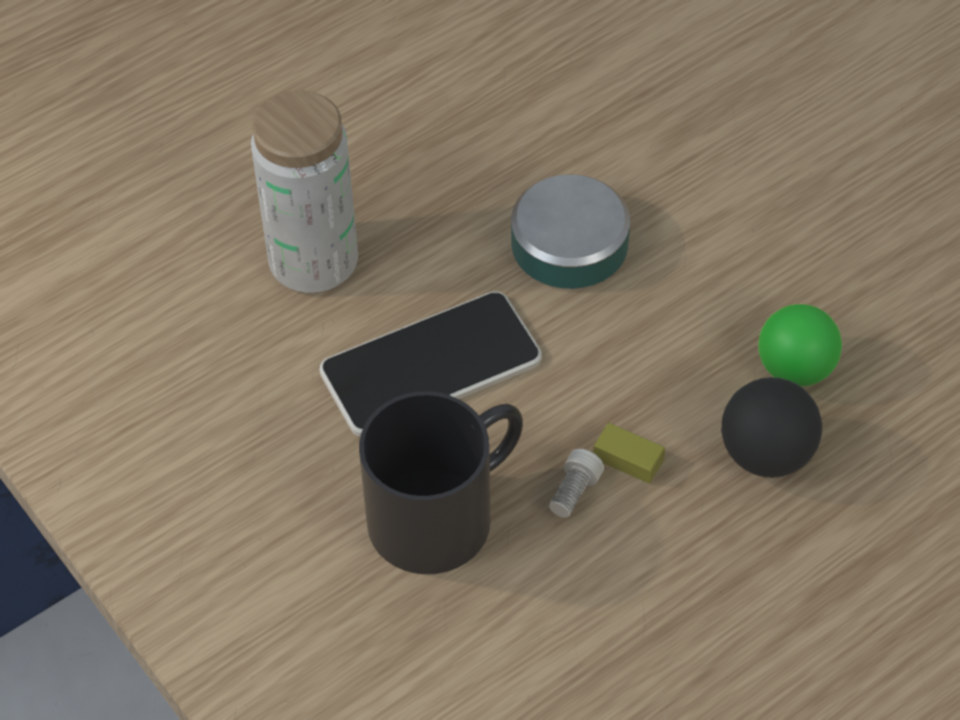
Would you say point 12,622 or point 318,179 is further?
point 12,622

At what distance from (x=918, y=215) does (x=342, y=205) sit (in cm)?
42.7

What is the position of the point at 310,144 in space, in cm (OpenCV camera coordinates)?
(-11.2, -14.3, 145.1)

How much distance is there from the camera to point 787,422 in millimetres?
1423

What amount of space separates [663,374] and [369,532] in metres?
0.240

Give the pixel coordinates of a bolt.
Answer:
(576, 480)

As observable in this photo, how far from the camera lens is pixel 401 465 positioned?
1.463 m

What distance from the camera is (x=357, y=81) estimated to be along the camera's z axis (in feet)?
5.541

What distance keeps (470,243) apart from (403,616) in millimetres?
311

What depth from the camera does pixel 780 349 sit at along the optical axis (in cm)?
147.8

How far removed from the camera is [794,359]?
1475 millimetres

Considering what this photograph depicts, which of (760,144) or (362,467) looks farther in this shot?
(760,144)

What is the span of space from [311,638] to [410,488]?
0.416ft

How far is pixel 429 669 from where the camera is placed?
139.1cm

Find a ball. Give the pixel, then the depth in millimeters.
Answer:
(771, 427), 1423 millimeters

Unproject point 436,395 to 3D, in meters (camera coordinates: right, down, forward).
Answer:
(-0.028, 0.023, 1.404)

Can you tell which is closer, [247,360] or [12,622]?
[247,360]

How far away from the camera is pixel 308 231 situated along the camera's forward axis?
59.31 inches

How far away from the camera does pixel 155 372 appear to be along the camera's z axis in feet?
5.020
